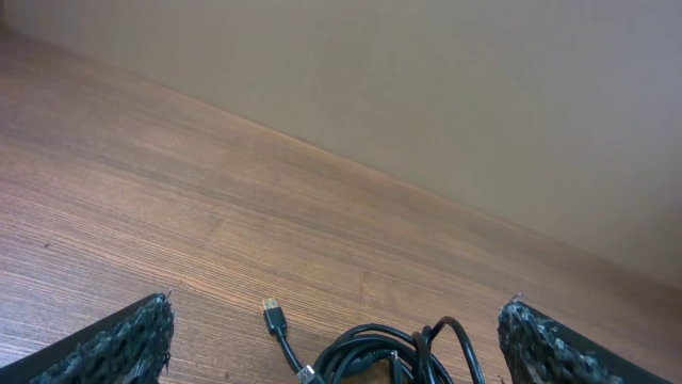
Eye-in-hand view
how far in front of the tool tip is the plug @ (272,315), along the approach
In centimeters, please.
13.9 cm.
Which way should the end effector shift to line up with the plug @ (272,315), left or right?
Left.
